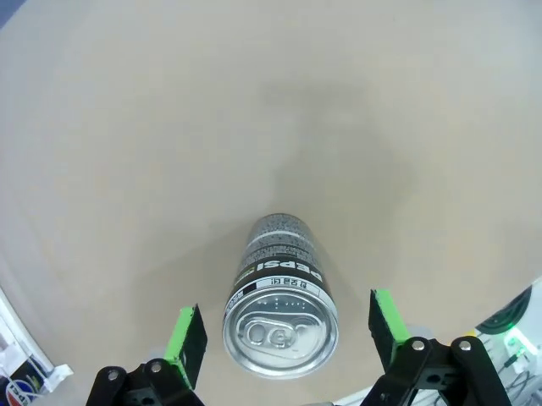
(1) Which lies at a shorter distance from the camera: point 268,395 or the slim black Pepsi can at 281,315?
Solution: The slim black Pepsi can at 281,315
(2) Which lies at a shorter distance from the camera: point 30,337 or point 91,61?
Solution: Point 91,61
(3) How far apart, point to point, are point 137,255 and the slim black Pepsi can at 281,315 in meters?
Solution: 0.196m
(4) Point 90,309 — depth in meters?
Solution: 0.285m
